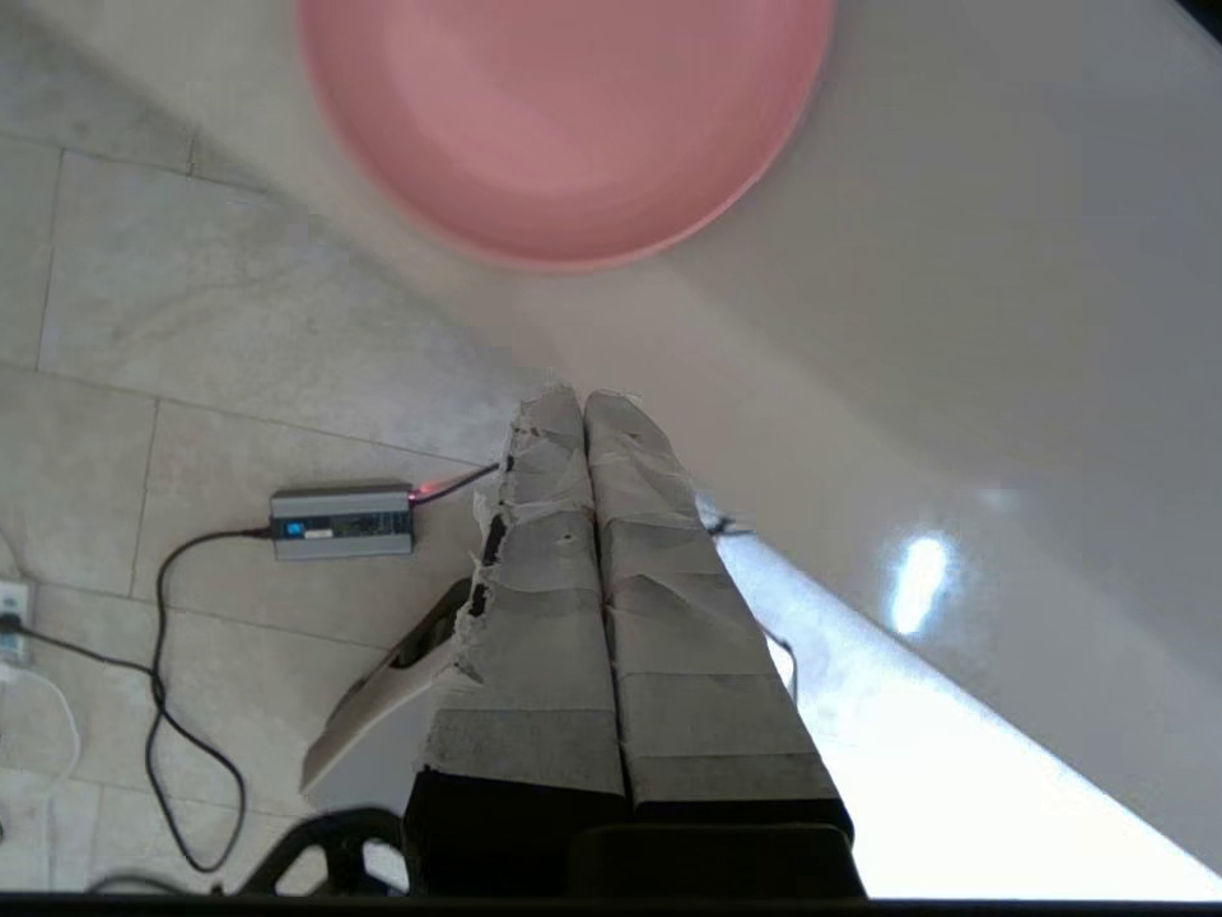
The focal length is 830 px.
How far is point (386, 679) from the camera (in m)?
1.139
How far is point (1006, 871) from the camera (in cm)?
139.4
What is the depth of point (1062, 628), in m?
0.397
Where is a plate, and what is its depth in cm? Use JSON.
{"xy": [564, 120], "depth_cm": 33.4}
